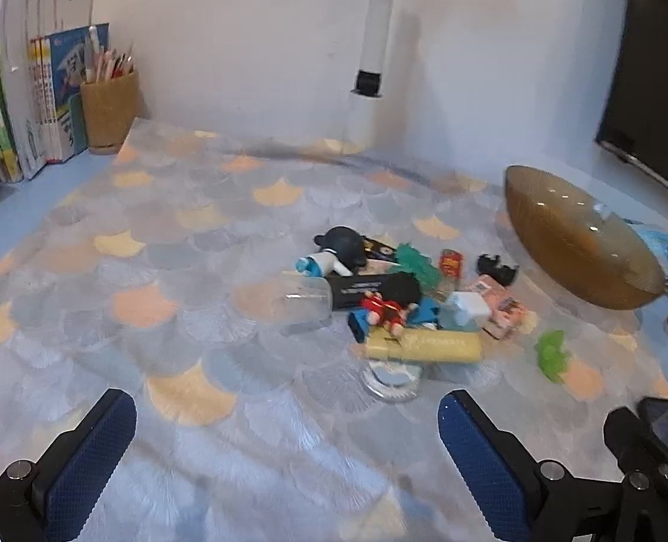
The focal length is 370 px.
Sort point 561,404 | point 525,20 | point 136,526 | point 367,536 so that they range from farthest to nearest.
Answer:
point 525,20 > point 561,404 > point 367,536 > point 136,526

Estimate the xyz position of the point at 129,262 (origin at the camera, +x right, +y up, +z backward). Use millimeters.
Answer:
(-179, 9, -284)

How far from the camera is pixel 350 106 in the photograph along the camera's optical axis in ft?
1.424

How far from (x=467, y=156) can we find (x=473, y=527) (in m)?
0.517

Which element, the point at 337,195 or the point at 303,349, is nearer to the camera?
the point at 303,349

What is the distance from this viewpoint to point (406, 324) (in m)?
0.267

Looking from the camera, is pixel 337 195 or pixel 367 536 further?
pixel 337 195

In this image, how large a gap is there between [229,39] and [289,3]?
10.6cm

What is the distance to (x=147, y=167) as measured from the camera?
42.9 centimetres

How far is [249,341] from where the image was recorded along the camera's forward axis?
246 millimetres

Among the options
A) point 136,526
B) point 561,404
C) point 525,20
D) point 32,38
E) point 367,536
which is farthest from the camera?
point 525,20

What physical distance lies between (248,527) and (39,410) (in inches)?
5.93

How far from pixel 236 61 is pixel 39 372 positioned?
0.487 metres

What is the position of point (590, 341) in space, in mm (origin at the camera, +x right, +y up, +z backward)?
(274, -68, -309)

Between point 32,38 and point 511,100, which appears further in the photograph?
point 511,100

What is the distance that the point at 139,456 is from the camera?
16.2cm

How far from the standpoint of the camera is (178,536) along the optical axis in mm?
134

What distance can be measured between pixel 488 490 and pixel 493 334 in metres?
0.239

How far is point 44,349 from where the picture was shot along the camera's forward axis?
19.5 cm

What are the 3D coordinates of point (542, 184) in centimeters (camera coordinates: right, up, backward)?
(30.1, 12.4, -44.9)

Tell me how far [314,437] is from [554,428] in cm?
18.8

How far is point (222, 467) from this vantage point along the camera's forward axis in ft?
0.560

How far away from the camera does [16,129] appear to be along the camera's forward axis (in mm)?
325
